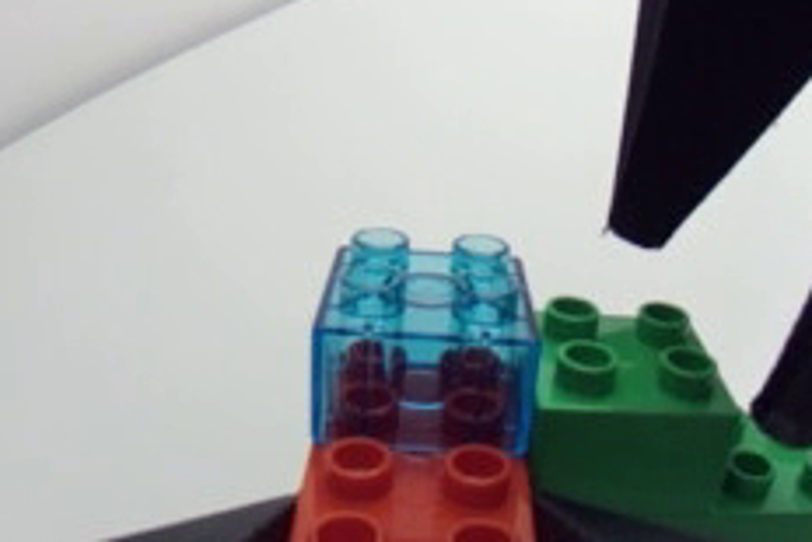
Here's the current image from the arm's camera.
The span of the translucent blue brick at pixel [425, 326] from edge to edge is 0.031 m.
Looking through the camera, the translucent blue brick at pixel [425, 326] is about 0.110 m away.
The distance separating the small green brick at pixel [635, 431] and the translucent blue brick at pixel [425, 326] is roughly 0.034 m.
The camera's distance to the small green brick at pixel [635, 431] comes out to 0.110 m.
